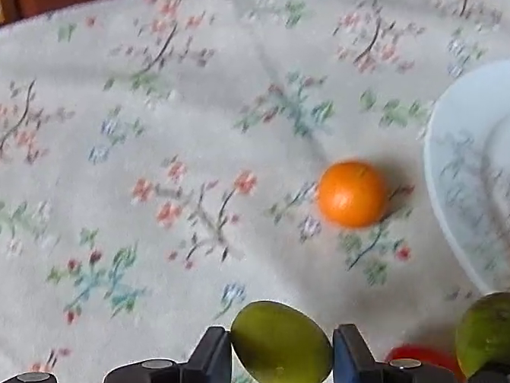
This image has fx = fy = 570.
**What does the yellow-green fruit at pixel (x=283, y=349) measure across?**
1.2 inches

